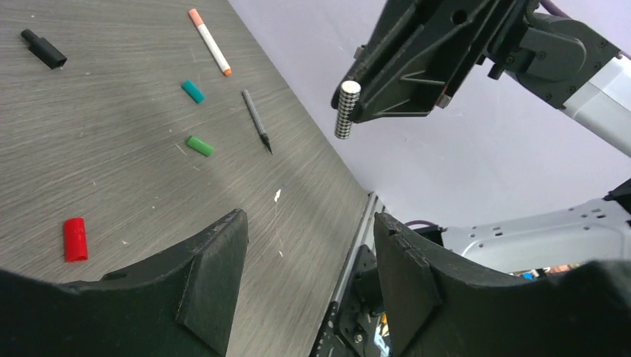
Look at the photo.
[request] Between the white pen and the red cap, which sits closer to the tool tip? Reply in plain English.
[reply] I'd say the red cap.
